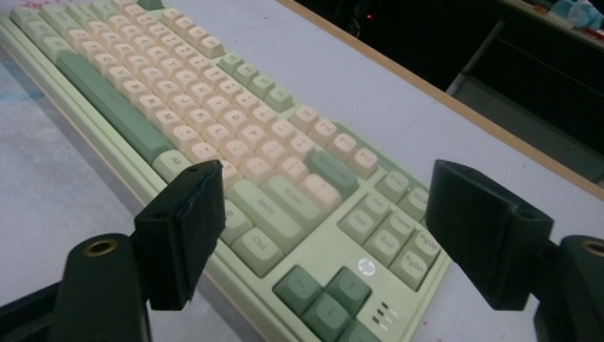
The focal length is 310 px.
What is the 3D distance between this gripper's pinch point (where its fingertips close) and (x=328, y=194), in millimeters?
82

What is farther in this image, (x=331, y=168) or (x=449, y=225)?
(x=331, y=168)

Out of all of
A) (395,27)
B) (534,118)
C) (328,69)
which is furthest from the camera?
(395,27)

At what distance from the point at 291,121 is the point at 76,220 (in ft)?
0.49

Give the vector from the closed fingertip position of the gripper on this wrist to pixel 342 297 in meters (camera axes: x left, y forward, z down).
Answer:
(-0.012, 0.041, 0.056)

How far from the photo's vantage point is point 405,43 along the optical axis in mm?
1662

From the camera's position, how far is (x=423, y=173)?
0.30m

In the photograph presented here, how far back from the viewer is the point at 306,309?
0.488 feet

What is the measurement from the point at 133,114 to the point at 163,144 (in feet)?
0.11

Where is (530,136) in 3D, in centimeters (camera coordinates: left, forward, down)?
(-106.0, 142.0, -16.0)

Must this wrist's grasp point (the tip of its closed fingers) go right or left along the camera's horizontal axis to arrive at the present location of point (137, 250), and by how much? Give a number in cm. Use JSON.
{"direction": "left", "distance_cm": 4.4}

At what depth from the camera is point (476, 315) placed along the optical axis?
0.20m

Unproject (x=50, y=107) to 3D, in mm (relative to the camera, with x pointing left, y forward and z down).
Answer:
(178, 218, -45)

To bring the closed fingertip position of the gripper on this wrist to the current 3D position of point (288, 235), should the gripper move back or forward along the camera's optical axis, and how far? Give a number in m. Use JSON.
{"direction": "forward", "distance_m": 0.054}

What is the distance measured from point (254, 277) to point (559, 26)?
150.4 centimetres

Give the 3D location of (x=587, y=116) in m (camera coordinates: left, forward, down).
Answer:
(-1.177, 1.265, -0.225)

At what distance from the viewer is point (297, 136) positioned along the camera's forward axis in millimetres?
226

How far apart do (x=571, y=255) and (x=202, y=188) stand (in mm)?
83

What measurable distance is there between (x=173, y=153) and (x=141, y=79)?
0.270ft

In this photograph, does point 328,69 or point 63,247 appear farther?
point 328,69

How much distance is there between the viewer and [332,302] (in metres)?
0.15

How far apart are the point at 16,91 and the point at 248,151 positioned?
175 millimetres

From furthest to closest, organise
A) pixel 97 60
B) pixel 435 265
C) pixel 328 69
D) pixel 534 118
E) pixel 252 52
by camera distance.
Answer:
pixel 534 118 > pixel 328 69 > pixel 252 52 > pixel 97 60 > pixel 435 265

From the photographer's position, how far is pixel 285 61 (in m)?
0.37

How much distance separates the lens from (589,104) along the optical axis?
1.24 m

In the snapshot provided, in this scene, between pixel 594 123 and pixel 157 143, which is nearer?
pixel 157 143

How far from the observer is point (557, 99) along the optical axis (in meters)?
1.30
